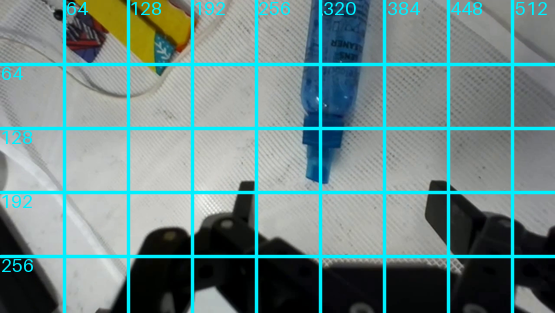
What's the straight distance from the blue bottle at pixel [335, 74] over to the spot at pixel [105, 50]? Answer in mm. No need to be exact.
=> It's about 178 mm.
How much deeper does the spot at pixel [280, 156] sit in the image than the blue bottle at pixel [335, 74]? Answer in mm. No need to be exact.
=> 35 mm farther.
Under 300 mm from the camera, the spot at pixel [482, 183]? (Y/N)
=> Y
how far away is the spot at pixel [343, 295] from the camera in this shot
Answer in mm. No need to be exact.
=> That's 74 mm.
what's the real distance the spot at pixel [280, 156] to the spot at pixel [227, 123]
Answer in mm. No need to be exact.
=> Roughly 43 mm in a straight line.
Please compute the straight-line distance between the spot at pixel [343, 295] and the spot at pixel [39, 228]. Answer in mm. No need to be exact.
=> Around 298 mm.
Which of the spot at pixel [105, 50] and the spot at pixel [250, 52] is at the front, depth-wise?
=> the spot at pixel [250, 52]
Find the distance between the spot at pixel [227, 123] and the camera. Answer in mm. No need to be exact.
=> Maybe 215 mm.
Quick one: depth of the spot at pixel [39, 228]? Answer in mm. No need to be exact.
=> 273 mm or so.
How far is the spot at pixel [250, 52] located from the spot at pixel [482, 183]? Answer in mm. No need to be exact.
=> Approximately 158 mm.
